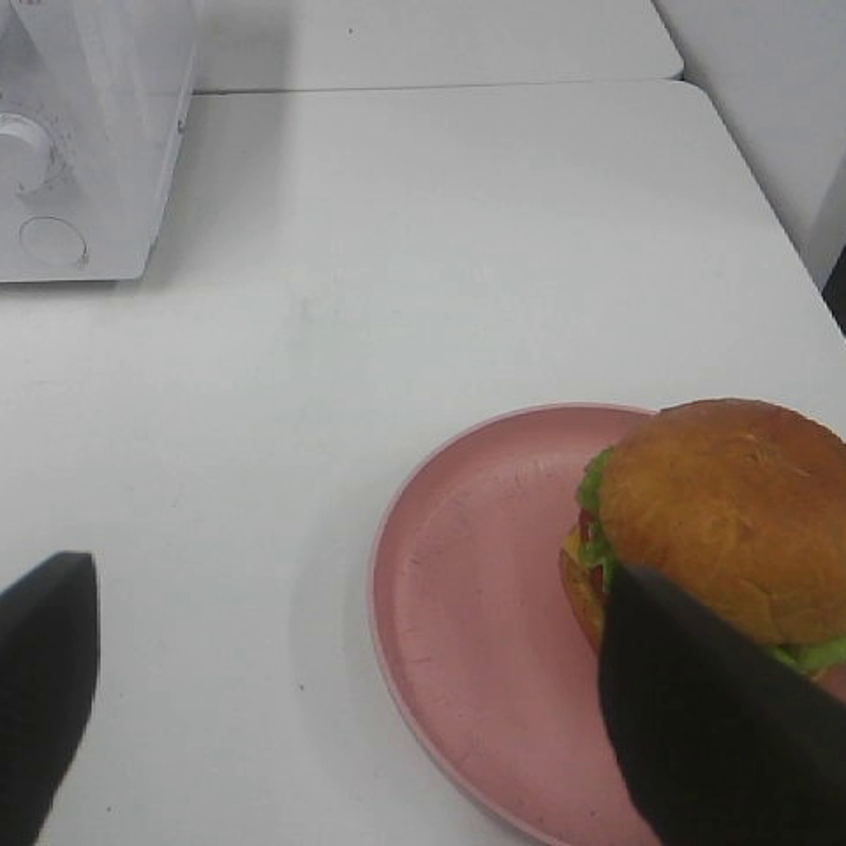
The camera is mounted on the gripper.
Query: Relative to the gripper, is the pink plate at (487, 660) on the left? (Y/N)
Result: N
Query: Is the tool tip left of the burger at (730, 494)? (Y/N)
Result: Y
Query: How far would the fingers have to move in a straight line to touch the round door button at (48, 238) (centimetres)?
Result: approx 44 centimetres
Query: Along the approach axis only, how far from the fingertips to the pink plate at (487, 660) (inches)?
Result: Close to 8 inches.
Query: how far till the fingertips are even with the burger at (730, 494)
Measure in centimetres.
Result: 17 centimetres ahead.
